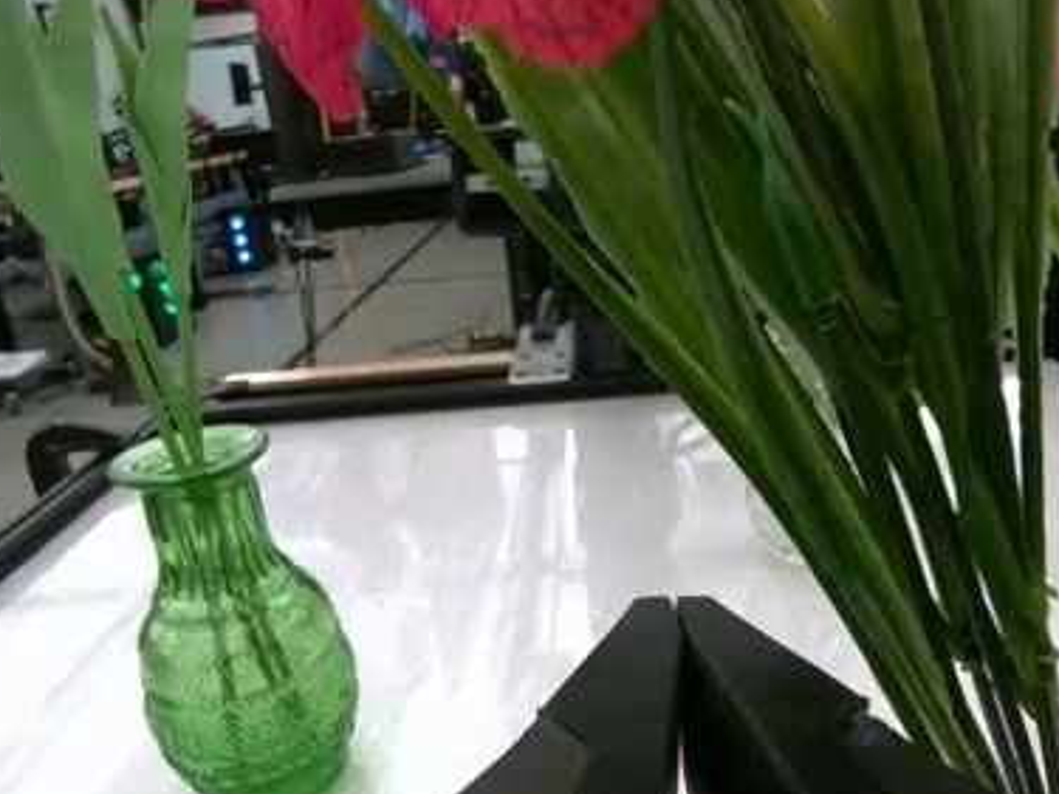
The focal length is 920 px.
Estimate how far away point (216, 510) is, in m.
0.29
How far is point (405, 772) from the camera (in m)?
0.34
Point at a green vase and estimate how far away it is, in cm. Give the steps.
Location: (244, 645)
Endpoints: (139, 645), (329, 602)
Apparent size = √((329 - 139)² + (645 - 602)²) = 195 px
Real size ≈ 6.3 cm
Depth = focal length × real size / apparent size = 920 × 6.3 / 195 = 29.7 cm
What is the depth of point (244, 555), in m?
0.30
